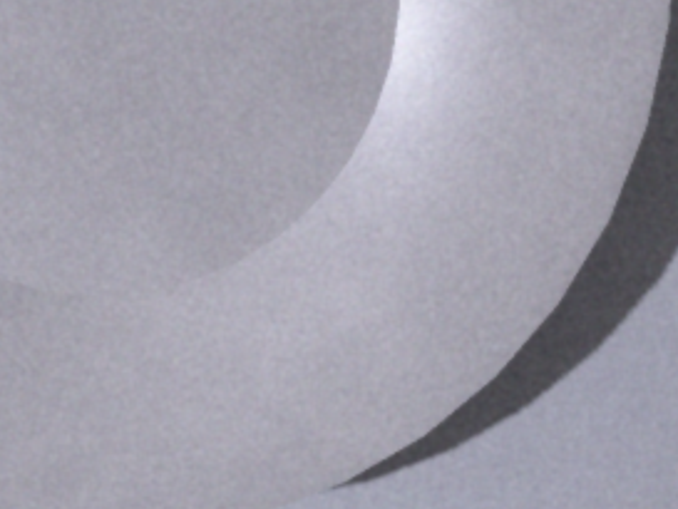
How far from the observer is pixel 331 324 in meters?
0.183

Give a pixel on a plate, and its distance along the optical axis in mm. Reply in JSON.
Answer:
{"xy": [83, 70], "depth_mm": 178}

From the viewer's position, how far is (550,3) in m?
0.169

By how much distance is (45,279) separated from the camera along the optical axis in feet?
0.611

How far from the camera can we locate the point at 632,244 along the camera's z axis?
19.2 cm

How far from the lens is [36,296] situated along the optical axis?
0.187 meters

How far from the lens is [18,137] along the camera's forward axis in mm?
180
